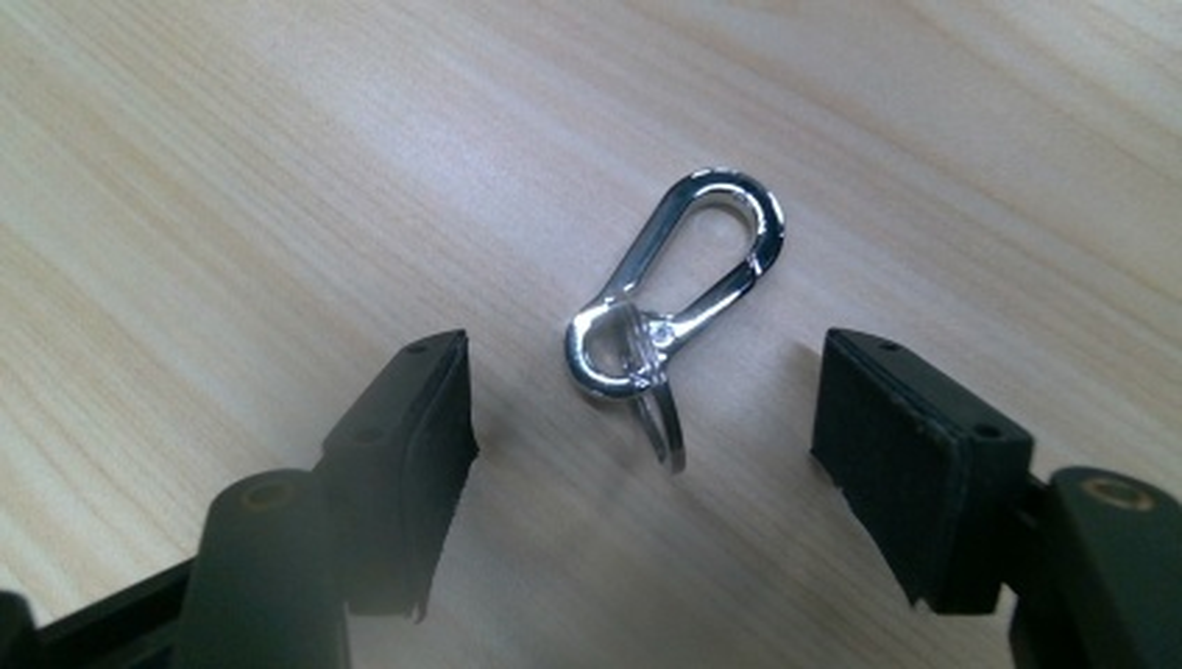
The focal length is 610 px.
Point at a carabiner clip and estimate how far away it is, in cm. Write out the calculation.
Position in the image: (625, 341)
Endpoints: (624, 400), (726, 171)
Apparent size = sqrt((726 - 624)^2 + (400 - 171)^2) = 251 px
Real size ≈ 4.8 cm
Depth = focal length * real size / apparent size = 610 * 4.8 / 251 = 11.7 cm
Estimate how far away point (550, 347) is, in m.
0.114
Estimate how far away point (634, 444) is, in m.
0.111
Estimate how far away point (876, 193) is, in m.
0.115
